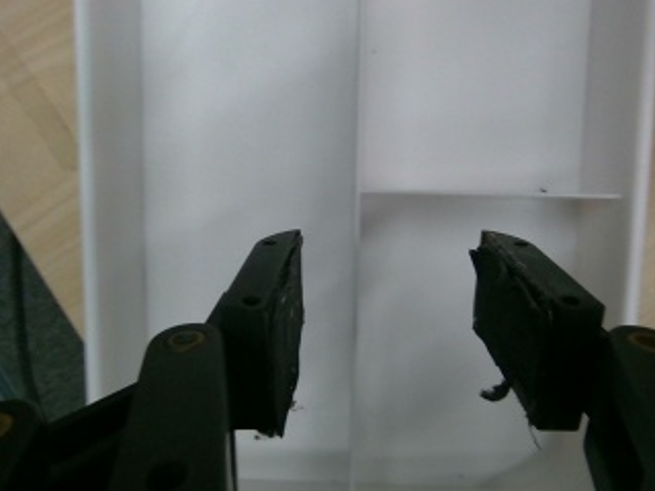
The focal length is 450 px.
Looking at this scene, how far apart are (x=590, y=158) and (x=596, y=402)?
0.094m

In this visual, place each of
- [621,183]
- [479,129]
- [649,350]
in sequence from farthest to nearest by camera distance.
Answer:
[479,129]
[621,183]
[649,350]

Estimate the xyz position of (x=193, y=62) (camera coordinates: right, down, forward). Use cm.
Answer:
(-4.5, -6.1, 15.1)

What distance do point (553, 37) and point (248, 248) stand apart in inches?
4.86

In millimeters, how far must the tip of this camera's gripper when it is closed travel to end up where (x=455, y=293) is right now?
48

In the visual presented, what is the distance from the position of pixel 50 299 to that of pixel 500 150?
2.891 ft

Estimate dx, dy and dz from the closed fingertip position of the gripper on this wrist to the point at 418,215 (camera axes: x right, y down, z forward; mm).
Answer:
(15, -18, 37)

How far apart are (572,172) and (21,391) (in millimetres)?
984

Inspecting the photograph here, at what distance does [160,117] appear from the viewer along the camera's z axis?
154 millimetres

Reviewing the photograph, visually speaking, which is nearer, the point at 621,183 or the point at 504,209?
the point at 621,183

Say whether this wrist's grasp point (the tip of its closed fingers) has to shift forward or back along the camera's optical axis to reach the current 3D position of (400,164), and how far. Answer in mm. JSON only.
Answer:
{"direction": "forward", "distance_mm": 36}

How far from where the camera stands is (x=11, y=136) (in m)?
0.159

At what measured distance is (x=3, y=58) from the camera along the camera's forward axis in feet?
0.515

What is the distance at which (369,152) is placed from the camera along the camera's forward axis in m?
0.149

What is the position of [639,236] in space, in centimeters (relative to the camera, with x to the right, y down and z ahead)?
(8.6, -0.3, 11.7)

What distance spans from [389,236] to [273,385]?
3.32 inches

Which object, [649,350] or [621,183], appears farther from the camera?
[621,183]

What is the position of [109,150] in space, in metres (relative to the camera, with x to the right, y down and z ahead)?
(-0.065, -0.028, 0.136)

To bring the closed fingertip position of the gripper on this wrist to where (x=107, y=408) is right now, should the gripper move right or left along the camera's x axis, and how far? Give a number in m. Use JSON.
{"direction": "left", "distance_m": 0.050}

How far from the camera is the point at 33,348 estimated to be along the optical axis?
82.8 centimetres

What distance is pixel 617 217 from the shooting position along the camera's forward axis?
0.405 ft

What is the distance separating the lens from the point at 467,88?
0.144 meters

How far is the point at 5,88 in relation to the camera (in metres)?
0.158

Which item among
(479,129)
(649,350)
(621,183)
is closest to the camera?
(649,350)

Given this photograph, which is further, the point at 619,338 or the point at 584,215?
the point at 584,215

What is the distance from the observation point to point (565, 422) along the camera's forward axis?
3.00 inches

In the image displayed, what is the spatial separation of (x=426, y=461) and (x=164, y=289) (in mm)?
111
